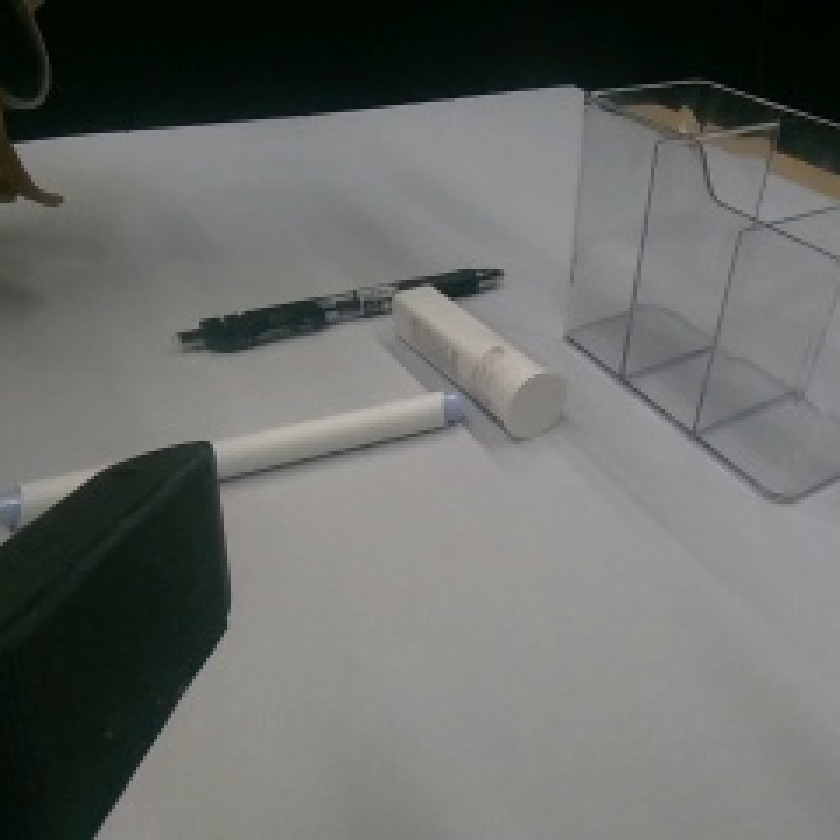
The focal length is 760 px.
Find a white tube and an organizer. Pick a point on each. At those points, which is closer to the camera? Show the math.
White tube: pixel (519, 393), depth ≈ 26.0 cm
Organizer: pixel (778, 236), depth ≈ 21.6 cm
Compare the depths: 21.6 < 26.0
Answer: organizer
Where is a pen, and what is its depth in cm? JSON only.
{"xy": [232, 334], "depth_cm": 30.8}
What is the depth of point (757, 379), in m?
0.242
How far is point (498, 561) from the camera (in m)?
0.226
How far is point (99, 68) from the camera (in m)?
0.883
